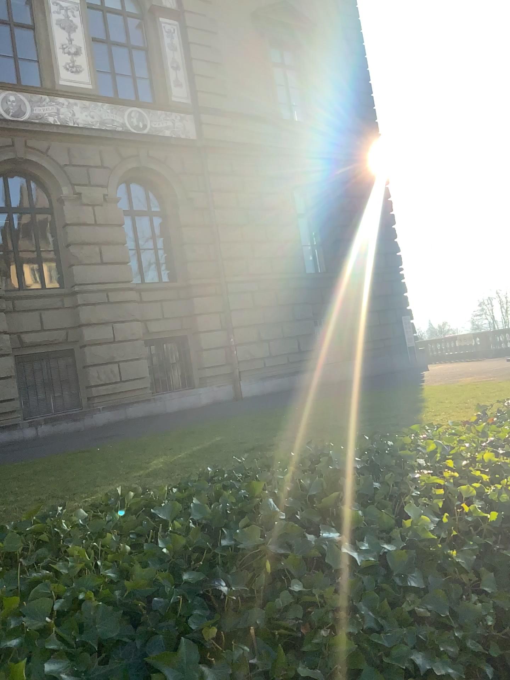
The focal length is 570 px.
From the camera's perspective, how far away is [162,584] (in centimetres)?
98

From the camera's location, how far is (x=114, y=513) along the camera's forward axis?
133 centimetres

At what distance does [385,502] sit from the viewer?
1266mm

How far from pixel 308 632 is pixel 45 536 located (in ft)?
2.22

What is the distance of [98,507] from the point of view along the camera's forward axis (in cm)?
140

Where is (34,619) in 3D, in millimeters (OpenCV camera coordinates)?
(-340, 444, 876)

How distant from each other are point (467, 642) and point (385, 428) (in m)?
0.95

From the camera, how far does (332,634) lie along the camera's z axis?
893 millimetres

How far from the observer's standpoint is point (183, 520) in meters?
1.18

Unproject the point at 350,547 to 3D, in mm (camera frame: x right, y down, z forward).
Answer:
(186, 411, 1084)

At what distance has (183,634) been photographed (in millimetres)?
885

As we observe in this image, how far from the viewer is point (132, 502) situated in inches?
57.7

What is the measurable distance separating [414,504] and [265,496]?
1.09ft

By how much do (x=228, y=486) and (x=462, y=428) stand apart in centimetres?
85

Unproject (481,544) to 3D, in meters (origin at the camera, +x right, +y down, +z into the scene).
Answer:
(0.47, 0.43, 1.16)

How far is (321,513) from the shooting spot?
1247 mm
